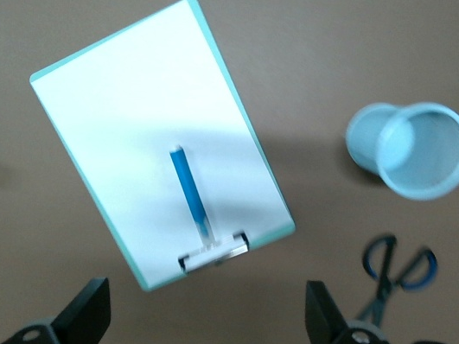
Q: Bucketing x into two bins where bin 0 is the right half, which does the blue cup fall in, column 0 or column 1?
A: Column 0
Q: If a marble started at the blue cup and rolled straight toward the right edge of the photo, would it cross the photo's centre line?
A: No
